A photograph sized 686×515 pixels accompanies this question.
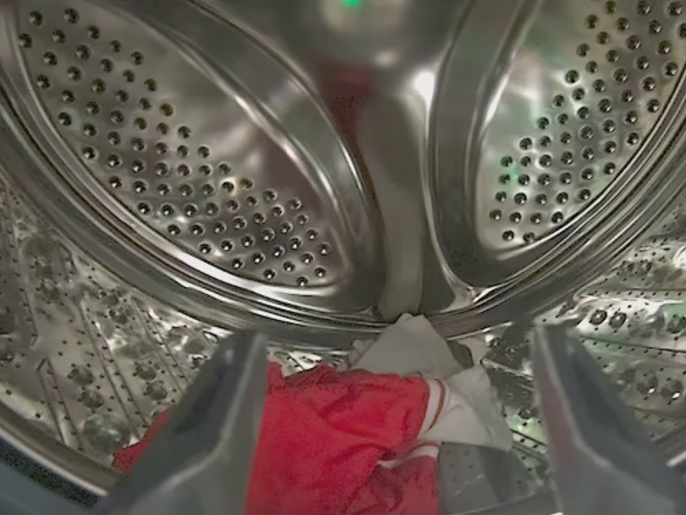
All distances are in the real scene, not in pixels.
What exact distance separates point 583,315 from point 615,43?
0.653 ft

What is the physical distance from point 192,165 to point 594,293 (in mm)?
322

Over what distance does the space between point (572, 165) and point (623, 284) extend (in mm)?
101

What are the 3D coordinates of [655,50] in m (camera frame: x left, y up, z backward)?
(-0.224, 0.149, -0.473)

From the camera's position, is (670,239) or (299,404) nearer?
(299,404)

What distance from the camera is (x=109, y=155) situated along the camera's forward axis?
527mm

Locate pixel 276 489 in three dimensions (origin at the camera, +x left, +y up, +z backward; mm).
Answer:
(30, -106, -305)

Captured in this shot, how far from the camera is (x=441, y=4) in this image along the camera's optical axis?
1.493 ft

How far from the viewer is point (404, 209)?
523mm

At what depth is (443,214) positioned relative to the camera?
527 mm

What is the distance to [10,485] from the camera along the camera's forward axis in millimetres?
234

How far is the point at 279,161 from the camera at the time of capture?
0.514 meters

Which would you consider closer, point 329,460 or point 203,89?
point 329,460

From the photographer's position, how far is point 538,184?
1.713ft

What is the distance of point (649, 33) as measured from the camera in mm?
468

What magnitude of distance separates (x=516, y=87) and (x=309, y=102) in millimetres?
148

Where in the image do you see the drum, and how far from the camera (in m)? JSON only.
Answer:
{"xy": [157, 149], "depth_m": 0.524}
